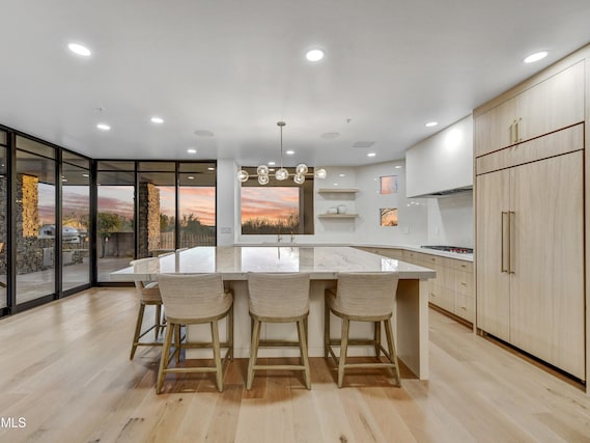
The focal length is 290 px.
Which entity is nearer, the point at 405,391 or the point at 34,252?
the point at 405,391

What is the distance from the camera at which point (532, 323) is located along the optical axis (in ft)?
8.84

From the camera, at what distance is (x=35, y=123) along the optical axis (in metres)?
3.63

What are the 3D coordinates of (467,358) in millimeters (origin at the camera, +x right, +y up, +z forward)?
(1618, -1293, 2771)

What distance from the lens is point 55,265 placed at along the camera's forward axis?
15.2 ft

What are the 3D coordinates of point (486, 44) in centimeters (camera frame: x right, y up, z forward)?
(140, 130, 216)

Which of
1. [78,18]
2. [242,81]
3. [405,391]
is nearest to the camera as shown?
[78,18]

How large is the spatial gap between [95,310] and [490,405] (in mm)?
4766

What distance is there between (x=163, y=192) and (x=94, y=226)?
1473 millimetres

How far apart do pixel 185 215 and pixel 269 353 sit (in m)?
4.10

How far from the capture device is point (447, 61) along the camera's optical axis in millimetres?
2395

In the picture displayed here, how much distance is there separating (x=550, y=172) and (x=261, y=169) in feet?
9.42

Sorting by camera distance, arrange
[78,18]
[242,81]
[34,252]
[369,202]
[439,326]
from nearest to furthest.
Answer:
[78,18]
[242,81]
[439,326]
[34,252]
[369,202]

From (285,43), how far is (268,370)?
2630mm

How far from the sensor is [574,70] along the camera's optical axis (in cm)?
233

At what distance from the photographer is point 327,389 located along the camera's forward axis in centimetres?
219

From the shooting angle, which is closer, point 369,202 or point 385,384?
point 385,384

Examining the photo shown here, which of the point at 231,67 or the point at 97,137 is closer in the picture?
the point at 231,67

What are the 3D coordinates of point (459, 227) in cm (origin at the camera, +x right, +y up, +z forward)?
(248, -9, 444)

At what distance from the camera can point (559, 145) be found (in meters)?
2.46

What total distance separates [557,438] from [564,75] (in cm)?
262

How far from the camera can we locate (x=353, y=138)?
443 cm

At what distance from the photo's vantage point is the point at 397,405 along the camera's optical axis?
2.03m
